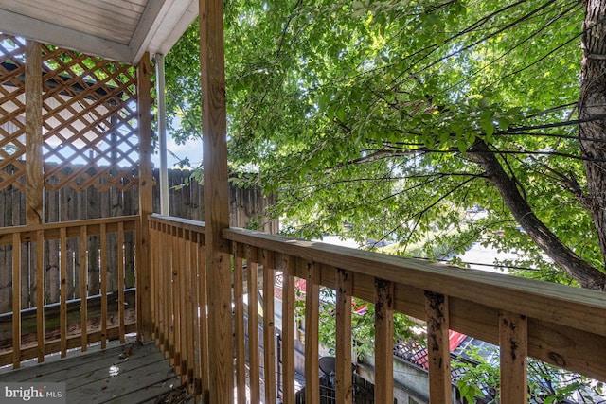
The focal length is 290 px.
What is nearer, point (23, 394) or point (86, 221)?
point (23, 394)

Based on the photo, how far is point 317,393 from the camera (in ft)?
3.16

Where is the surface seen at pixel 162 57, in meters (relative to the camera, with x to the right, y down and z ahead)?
(-1.28, -1.31, 2.64)

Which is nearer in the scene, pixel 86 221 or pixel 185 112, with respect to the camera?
pixel 86 221

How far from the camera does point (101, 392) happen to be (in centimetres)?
181

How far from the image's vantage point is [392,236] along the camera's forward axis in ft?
10.8

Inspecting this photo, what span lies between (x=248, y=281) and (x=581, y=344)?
1036 millimetres

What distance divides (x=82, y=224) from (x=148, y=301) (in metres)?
0.82

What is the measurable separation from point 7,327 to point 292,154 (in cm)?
317

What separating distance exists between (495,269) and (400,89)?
212 cm

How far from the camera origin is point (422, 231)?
322 centimetres

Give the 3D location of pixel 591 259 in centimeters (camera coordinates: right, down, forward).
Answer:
(260, 52, 263)

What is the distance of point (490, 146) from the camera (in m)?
2.40

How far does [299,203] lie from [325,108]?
61.9 inches

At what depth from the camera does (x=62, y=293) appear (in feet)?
7.15

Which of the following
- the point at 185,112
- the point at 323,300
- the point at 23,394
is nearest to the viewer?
the point at 23,394

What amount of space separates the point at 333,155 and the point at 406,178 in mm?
1074

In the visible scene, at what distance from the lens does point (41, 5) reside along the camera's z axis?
6.64 feet

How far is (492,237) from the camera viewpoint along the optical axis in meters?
3.12

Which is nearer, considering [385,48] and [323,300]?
[385,48]

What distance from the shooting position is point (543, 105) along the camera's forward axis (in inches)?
108

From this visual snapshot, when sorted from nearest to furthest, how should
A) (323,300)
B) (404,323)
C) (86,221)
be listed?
(86,221) → (404,323) → (323,300)

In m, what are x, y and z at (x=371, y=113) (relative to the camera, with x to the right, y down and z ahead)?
(0.43, -0.56, 1.81)
